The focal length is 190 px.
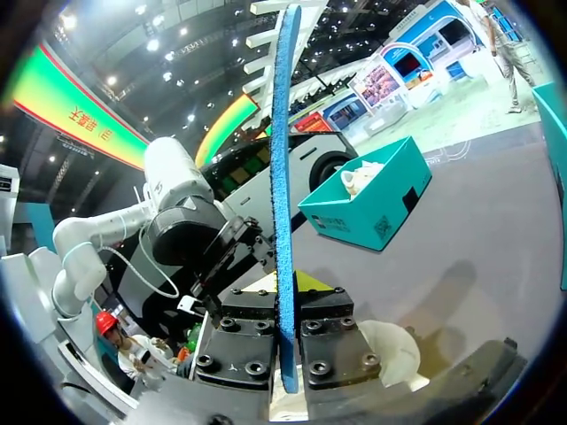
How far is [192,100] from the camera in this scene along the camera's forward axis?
5.084 m

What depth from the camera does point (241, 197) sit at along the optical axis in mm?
2512

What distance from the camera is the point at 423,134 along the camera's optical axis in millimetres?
2804

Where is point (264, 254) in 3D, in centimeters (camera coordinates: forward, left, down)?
(18.6, 2.2, 5.1)

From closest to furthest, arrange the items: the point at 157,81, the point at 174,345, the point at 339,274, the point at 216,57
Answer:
the point at 339,274
the point at 174,345
the point at 157,81
the point at 216,57

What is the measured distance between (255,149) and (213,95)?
468.9 cm

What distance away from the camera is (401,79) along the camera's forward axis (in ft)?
13.627

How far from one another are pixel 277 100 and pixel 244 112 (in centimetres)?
722.1

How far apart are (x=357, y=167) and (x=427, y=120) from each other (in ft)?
13.934

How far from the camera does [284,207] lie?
0.239 feet

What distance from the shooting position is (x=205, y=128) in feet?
20.400

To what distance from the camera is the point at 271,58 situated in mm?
5406

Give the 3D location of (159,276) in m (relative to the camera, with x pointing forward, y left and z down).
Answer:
(2.139, 1.849, 1.061)

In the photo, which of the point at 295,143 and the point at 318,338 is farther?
the point at 295,143

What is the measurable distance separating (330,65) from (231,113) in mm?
4868

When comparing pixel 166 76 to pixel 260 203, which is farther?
pixel 166 76

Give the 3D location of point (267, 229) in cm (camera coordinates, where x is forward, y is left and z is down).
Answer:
(259.1, 25.8, 35.8)

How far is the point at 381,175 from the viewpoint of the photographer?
0.369m

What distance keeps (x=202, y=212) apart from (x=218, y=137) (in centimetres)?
676.9

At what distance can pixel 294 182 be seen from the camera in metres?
2.685

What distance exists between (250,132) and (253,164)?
14.948 ft

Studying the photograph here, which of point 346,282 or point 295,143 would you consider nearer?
point 346,282

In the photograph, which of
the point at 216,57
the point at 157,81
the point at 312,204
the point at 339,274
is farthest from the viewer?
the point at 216,57
